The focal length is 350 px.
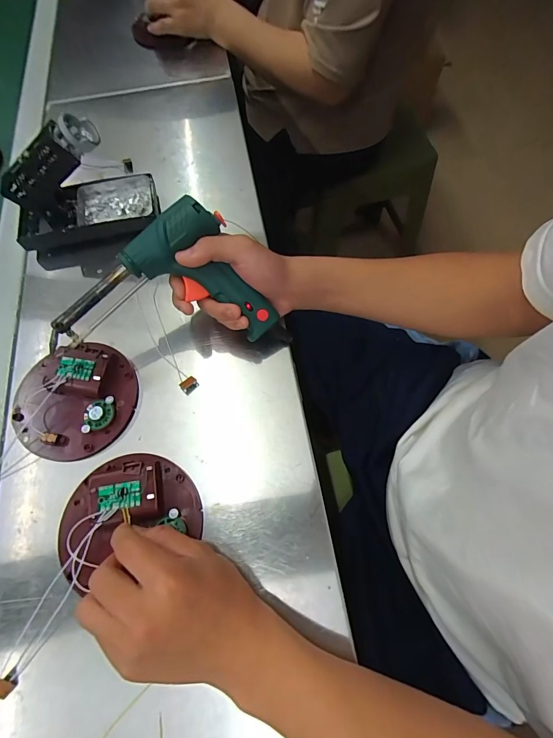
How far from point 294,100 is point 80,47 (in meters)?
0.724

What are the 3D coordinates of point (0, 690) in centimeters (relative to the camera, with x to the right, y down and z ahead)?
(-21.0, 24.5, 26.9)

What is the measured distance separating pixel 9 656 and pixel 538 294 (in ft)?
1.785

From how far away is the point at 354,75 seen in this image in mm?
575

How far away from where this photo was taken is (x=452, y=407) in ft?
1.363

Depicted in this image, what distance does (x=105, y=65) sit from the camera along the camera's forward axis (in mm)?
998

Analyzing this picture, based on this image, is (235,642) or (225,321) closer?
(235,642)

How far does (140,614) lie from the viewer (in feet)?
0.723

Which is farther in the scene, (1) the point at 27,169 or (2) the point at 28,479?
(1) the point at 27,169

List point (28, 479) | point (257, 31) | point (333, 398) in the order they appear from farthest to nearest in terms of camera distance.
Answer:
point (257, 31), point (333, 398), point (28, 479)

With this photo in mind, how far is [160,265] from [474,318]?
0.315 m

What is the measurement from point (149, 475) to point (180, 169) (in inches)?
16.62

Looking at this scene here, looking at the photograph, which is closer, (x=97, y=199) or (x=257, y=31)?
(x=97, y=199)

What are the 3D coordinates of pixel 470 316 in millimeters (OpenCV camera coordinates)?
(198, -54, 360)

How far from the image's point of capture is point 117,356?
0.367 meters

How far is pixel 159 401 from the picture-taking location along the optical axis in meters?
0.363

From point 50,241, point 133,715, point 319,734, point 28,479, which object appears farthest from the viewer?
point 50,241

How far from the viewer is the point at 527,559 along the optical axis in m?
0.202

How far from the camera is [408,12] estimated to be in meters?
0.555

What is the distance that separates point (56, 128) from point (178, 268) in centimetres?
20.4

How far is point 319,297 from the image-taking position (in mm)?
374

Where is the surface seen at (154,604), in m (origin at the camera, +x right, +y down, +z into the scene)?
(-0.077, 0.147, 0.221)

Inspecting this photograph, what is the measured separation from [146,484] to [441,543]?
0.816ft
